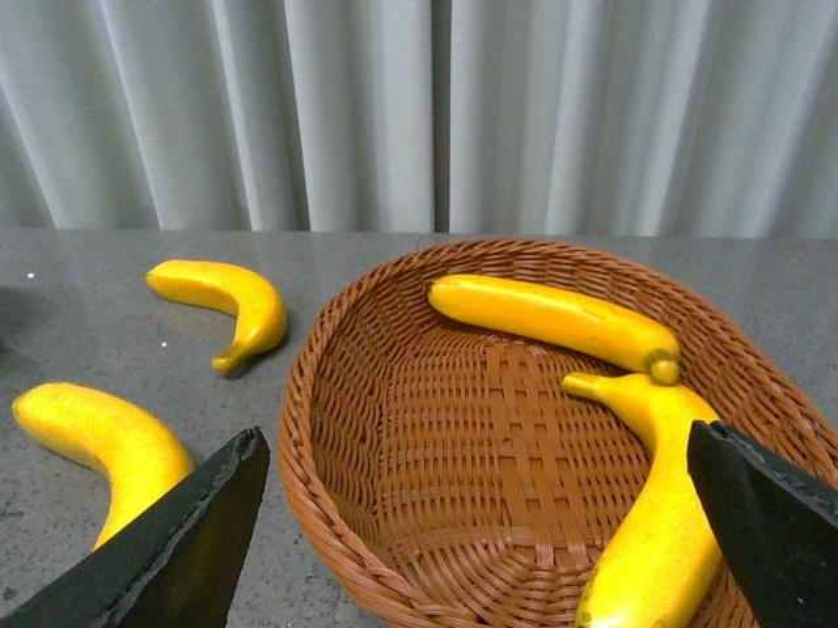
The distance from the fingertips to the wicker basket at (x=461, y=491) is 0.19 m.
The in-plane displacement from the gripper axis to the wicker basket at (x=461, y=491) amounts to 0.01 m right and 0.15 m down.
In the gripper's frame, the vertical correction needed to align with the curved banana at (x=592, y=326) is 0.11 m down.
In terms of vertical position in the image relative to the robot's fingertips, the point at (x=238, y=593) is further down.
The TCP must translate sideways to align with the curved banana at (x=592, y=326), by 0.11 m right.
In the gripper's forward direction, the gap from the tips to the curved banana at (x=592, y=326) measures 0.23 m.
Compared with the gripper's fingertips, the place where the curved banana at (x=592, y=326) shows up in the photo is higher.
